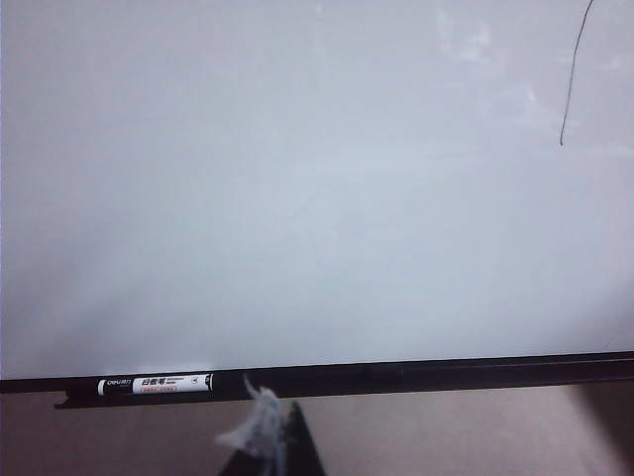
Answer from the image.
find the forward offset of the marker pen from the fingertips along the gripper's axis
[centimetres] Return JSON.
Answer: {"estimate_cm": 25.2}
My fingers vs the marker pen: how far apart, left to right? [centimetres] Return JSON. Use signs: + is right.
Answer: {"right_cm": -14.5}
